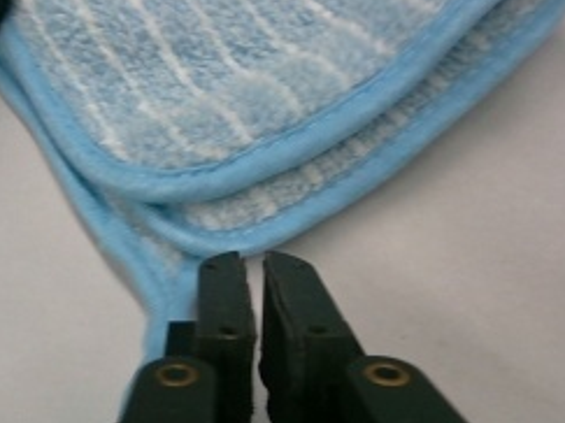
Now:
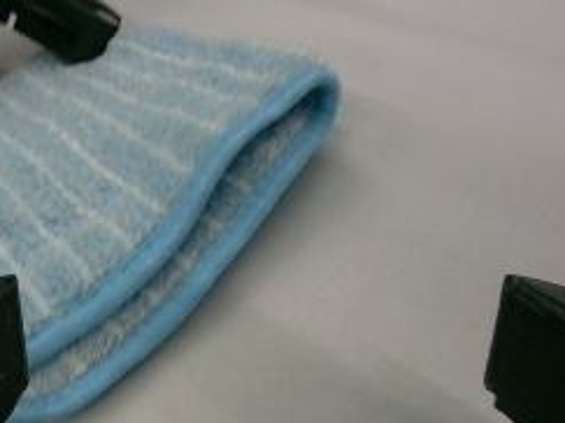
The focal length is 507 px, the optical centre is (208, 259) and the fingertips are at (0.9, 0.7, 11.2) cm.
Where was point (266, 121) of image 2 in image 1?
out of view
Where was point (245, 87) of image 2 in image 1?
out of view
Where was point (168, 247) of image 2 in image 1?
[392, 94]
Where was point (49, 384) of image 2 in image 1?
[234, 221]
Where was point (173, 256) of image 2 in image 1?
[389, 109]
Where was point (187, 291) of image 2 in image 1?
[396, 151]
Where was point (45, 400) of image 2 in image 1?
[227, 236]
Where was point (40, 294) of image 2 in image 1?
[239, 119]
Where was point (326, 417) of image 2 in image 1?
[542, 303]
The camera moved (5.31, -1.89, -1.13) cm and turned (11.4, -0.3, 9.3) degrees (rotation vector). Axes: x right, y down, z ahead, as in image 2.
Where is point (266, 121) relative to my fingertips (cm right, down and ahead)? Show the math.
Same point in image 1: out of view, so can't triangulate
Depth ≈ 14.2 cm
Right of the camera = (x − centre x) × depth / focal length = (266 − 208) × 14.2 / 507 = 1.6 cm
Down from the camera = (y − centre y) × depth / focal length = (121 − 259) × 14.2 / 507 = -3.9 cm
Offset = (right, down, depth) − fingertips = (1.6, -3.9, 14.2) − (0.9, 0.7, 11.2) = (0.7, -4.6, 3.0) cm
Would the fingertips close on that exact spot? no
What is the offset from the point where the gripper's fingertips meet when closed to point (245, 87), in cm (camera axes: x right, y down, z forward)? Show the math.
Same point in image 1: out of view, so can't triangulate
Depth ≈ 15.5 cm
Right of the camera = (x − centre x) × depth / focal length = (245 − 208) × 15.5 / 507 = 1.1 cm
Down from the camera = (y − centre y) × depth / focal length = (87 − 259) × 15.5 / 507 = -5.3 cm
Offset = (right, down, depth) − fingertips = (1.1, -5.3, 15.5) − (0.9, 0.7, 11.2) = (0.2, -6.0, 4.3) cm
Would the fingertips close on that exact spot? no
